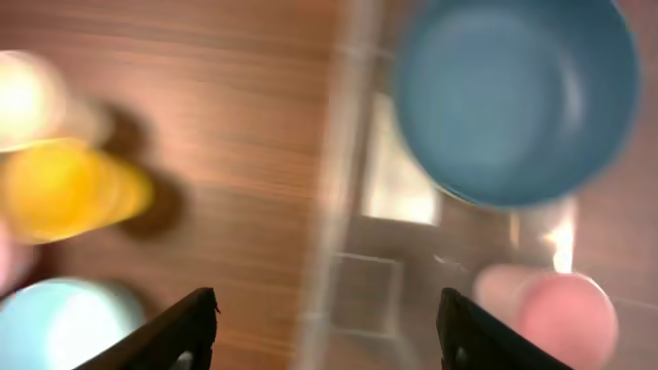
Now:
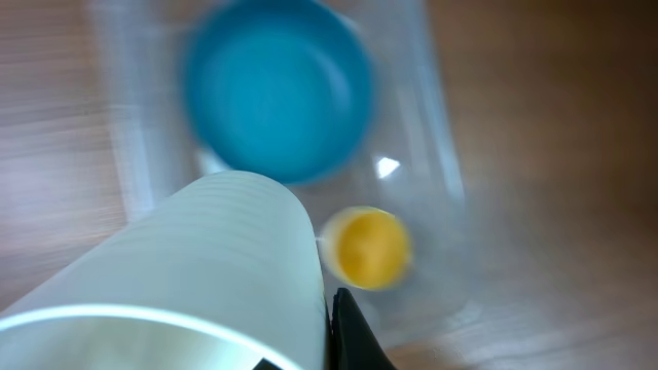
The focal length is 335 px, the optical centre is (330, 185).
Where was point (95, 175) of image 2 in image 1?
[267, 123]
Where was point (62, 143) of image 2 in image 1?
[248, 81]
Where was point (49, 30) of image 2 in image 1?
out of view
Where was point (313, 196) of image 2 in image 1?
[485, 227]
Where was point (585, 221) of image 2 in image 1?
out of view
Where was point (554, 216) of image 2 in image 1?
out of view
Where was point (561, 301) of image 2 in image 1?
out of view
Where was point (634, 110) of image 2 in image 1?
out of view
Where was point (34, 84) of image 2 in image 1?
[243, 15]
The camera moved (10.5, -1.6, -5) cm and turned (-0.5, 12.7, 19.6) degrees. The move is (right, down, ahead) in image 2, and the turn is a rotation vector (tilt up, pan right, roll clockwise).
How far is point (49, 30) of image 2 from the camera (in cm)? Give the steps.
Match in image 1: out of view, so can't triangulate
Estimated depth ≈ 36.5 cm
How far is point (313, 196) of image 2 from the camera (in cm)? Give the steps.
Match in image 1: (485, 227)
Lens distortion: small
With the camera's turn undone = (485, 227) rotated by (0.5, -12.7, -19.6) degrees = (407, 183)
Shift in x = 407 - 313 = 94 px
Pixels from centre = 407 - 330 = 77 px
Depth = (focal length · move right - pixels from centre · move ahead) / shift = (335 · 10.5 - 77 · (-5)) / 94 = (3517.5 - (-385)) / 94 = 3902.5 / 94 = 41.5 cm
